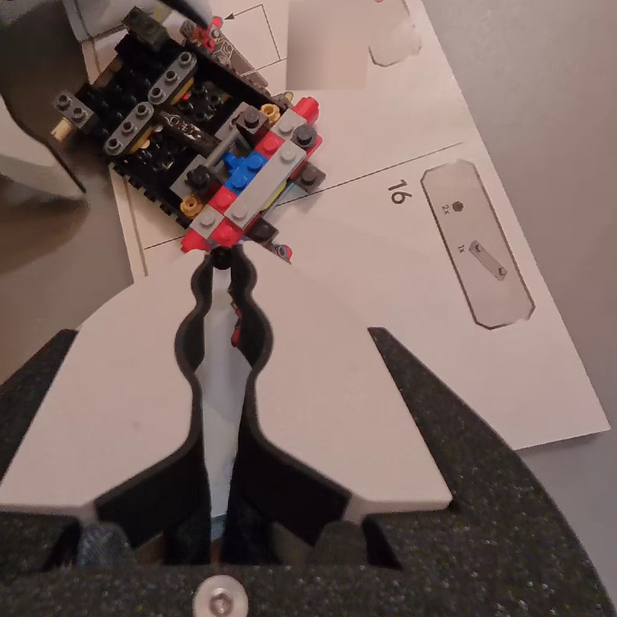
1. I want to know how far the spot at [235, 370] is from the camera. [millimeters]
Depth: 156 millimeters.
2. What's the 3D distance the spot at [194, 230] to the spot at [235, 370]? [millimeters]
Estimated: 49 millimeters.
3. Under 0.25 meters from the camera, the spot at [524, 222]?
Yes
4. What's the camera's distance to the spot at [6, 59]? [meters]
It's 0.175 meters away.
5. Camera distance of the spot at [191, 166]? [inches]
I'd estimate 6.2 inches.
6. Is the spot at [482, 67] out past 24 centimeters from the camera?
No
